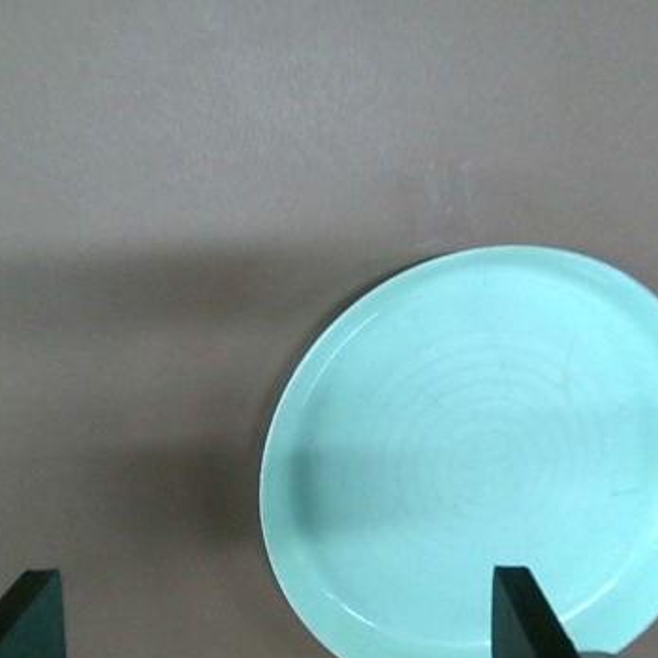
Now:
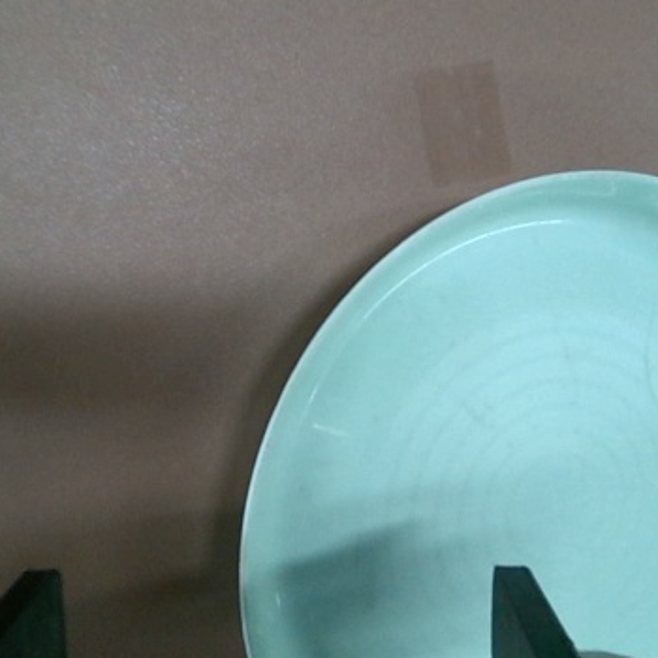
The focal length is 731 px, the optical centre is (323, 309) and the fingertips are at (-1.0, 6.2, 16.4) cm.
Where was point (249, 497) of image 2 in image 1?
[269, 431]
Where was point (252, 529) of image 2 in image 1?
[271, 452]
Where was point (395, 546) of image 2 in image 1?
[368, 477]
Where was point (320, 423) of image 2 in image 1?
[322, 393]
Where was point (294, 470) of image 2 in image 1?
[301, 420]
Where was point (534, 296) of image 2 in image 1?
[482, 322]
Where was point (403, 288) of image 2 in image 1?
[387, 311]
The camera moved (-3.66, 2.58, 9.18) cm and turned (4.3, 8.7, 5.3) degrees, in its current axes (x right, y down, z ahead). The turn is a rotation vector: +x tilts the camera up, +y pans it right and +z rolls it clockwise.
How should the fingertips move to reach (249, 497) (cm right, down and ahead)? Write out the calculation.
In image 1: (269, 431)
Lens distortion: small
Corrected for the turn = (269, 431) rotated by (-4.3, -8.7, -5.3) degrees = (168, 502)
Parallax in x = 168 − 249 = -81 px
Pixels from centre = 168 − 323 = -155 px
Depth = (focal length × move right − pixels from centre × move ahead) / parallax = (731 × (-3.66) − (-155) × 9.18) / (-81) = (-2675.46 − (-1422.9)) / (-81) = -1252.56 / (-81) = 15.5 cm
Right of the camera = (x − centre x) × depth / focal length = (249 − 323) × 15.5 / 731 = -1.6 cm
Down from the camera = (y − centre y) × depth / focal length = (497 − 309) × 15.5 / 731 = 4.0 cm
From the fingertips = (right, down, depth) − fingertips = (-1.6, 4.0, 15.5) − (-1.0, 6.2, 16.4) = (-0.6, -2.2, -0.9) cm
Would the fingertips close on that exact spot? no
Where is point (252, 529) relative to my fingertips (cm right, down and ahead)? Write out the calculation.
In image 1: (271, 452)
Lens distortion: small
Corrected for the turn = (271, 452) rotated by (-4.3, -8.7, -5.3) degrees = (172, 523)
Parallax in x = 172 − 252 = -80 px
Pixels from centre = 172 − 323 = -151 px
Depth = (focal length × move right − pixels from centre × move ahead) / parallax = (731 × (-3.66) − (-151) × 9.18) / (-80) = (-2675.46 − (-1386.18)) / (-80) = -1289.28 / (-80) = 16.1 cm
Right of the camera = (x − centre x) × depth / focal length = (252 − 323) × 16.1 / 731 = -1.6 cm
Down from the camera = (y − centre y) × depth / focal length = (529 − 309) × 16.1 / 731 = 4.8 cm
From the fingertips = (right, down, depth) − fingertips = (-1.6, 4.8, 16.1) − (-1.0, 6.2, 16.4) = (-0.6, -1.4, -0.3) cm
Would the fingertips close on that exact spot? maybe
